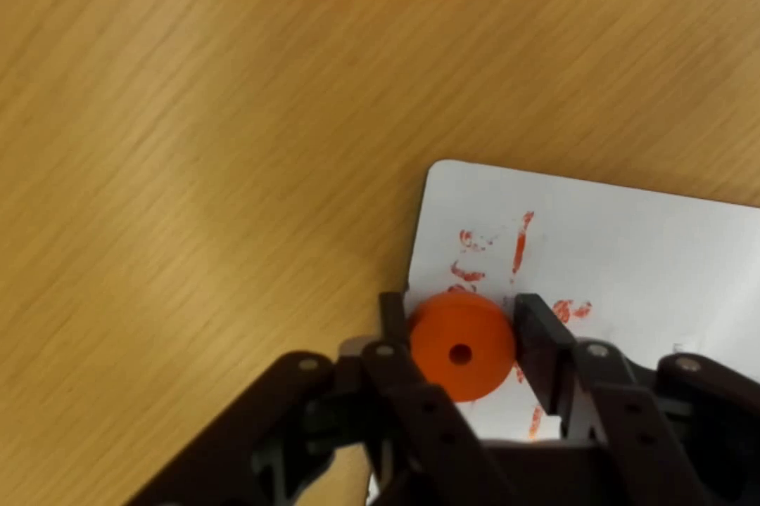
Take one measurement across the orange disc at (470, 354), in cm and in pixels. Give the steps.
Actual size ≈ 3.6 cm
Edges: (432, 297), (493, 388)
Size in pixels = √((493 − 432)² + (388 − 297)²) = 110 px
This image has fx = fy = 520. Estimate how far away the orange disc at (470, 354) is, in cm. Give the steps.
Distance = focal length × actual size / size in pixels = 520 × 3.6 / 110 = 17.0 cm
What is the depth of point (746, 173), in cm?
16.9
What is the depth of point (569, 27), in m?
0.16
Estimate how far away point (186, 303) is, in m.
0.18
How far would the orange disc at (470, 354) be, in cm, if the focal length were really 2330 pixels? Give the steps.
Distance = focal length × actual size / size in pixels = 2330 × 3.6 / 110 = 76.3 cm
